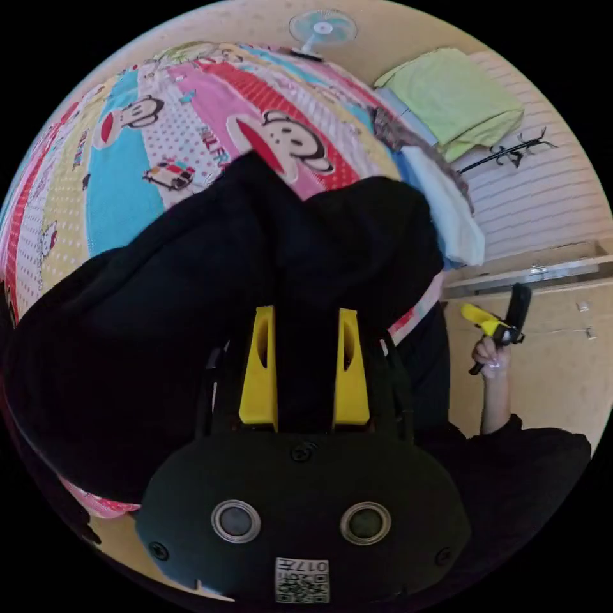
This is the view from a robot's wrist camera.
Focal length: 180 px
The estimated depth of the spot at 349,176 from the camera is 246 mm.
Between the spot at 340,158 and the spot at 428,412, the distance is 491 mm.
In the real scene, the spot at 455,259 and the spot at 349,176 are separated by 288 mm, point to point.
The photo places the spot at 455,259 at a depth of 311 mm.
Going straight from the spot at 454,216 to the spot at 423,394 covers 398 mm.
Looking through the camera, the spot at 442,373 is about 289 mm away.
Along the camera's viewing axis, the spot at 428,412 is 267 mm out.
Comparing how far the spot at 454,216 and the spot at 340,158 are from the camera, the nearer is the spot at 340,158.
